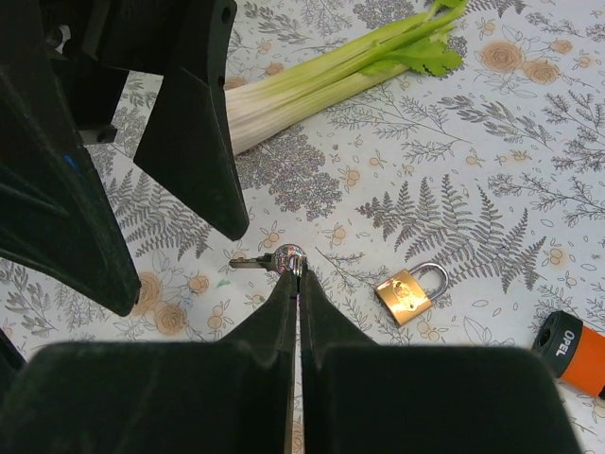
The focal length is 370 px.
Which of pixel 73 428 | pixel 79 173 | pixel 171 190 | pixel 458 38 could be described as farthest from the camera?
pixel 458 38

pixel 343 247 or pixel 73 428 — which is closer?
pixel 73 428

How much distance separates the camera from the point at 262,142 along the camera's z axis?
1.259 feet

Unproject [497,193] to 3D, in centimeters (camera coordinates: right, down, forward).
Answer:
(17.2, -3.3, 32.5)

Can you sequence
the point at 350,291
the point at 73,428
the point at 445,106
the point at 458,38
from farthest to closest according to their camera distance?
the point at 458,38 → the point at 445,106 → the point at 350,291 → the point at 73,428

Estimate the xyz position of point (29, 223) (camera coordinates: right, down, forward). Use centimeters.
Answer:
(-8.7, -0.2, 11.6)

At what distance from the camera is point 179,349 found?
34 millimetres

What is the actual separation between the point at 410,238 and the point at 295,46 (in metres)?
0.26

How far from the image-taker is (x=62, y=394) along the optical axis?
3.2cm

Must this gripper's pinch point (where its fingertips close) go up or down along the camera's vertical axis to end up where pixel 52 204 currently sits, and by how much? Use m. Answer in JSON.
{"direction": "up", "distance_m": 0.027}

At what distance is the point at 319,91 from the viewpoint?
366 millimetres

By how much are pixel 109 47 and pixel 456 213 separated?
28.2cm

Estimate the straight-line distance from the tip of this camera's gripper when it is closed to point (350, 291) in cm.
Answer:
17.4

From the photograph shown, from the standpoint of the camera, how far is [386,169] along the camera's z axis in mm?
351

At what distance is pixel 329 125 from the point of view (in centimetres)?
37.8

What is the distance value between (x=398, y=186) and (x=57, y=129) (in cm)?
28.6

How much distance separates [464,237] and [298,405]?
26.7 cm

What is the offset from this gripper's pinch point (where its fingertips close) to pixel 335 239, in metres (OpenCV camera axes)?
(0.030, -0.011, 0.185)

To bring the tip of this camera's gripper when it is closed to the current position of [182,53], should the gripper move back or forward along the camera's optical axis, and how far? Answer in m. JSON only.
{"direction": "forward", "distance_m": 0.029}

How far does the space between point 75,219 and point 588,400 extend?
334 millimetres

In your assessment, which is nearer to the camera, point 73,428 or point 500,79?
point 73,428

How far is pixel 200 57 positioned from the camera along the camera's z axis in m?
0.18

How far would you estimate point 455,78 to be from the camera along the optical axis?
37.5 cm

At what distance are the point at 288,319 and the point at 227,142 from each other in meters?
0.12

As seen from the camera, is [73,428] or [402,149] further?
[402,149]

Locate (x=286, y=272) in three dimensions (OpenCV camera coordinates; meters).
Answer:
(-0.006, 0.016, 0.140)

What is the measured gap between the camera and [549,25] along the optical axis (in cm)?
38.0
